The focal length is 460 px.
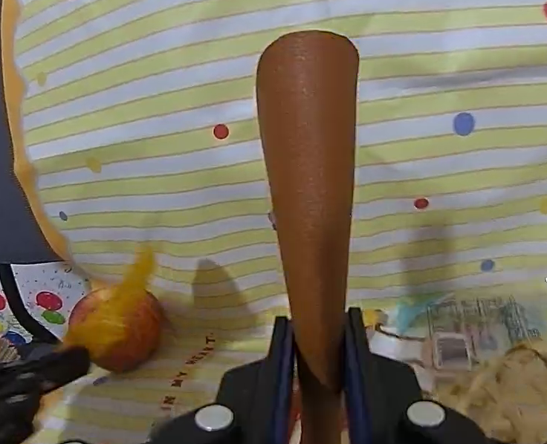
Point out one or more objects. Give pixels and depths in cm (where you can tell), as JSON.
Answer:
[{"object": "apple", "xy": [139, 347], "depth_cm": 36.7}, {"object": "clear packet", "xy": [470, 324]}, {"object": "yellow wrapper", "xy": [124, 302], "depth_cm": 37.0}]

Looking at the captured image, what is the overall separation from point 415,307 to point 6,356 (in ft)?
1.315

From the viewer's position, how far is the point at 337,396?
0.113m

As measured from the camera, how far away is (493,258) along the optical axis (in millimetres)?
316

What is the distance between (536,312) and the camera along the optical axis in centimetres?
29.7

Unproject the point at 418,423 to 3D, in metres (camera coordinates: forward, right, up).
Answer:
(0.074, 0.025, -0.037)

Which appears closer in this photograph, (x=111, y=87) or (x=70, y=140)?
(x=111, y=87)

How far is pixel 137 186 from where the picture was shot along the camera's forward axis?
0.327 meters

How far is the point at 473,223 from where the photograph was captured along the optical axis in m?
0.299

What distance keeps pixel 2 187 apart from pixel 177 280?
0.197 m

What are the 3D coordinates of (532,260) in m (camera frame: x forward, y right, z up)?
(0.309, 0.197, -0.030)

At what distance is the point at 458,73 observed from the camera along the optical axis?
0.253 meters

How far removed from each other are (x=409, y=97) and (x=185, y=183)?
0.159 m

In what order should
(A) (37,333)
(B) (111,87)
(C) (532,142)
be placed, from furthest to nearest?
(A) (37,333) → (B) (111,87) → (C) (532,142)

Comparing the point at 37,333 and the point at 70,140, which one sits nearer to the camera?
the point at 70,140

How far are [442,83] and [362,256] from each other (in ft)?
0.445

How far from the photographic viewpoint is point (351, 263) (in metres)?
0.332

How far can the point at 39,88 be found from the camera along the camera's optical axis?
1.081ft
